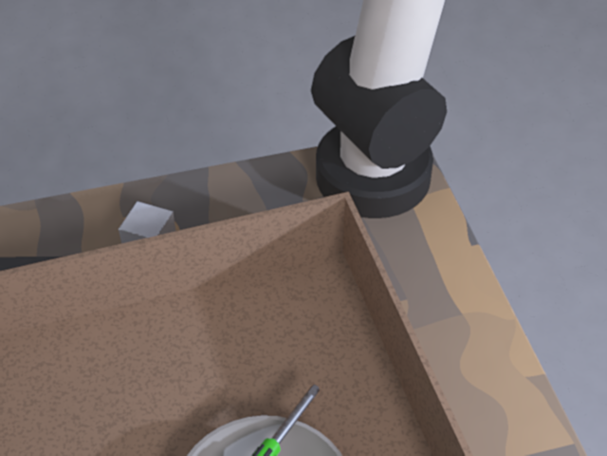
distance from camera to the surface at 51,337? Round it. 84 cm.
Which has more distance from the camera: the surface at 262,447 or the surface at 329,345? The surface at 329,345.
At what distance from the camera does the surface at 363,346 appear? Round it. 83 cm.
